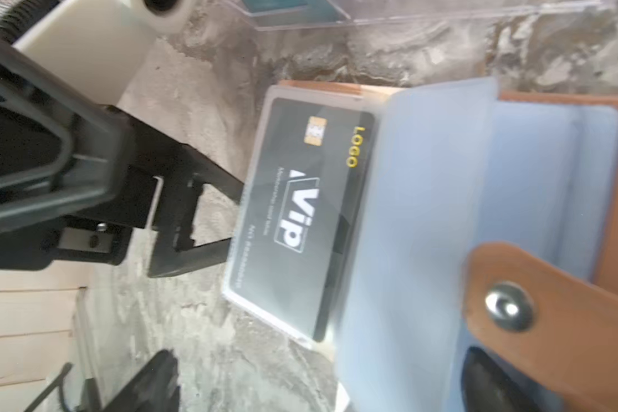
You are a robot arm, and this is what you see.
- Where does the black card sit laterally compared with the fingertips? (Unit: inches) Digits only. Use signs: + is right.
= -0.3
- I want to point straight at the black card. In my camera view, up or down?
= up
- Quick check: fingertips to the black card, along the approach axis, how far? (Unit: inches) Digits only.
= 2.5
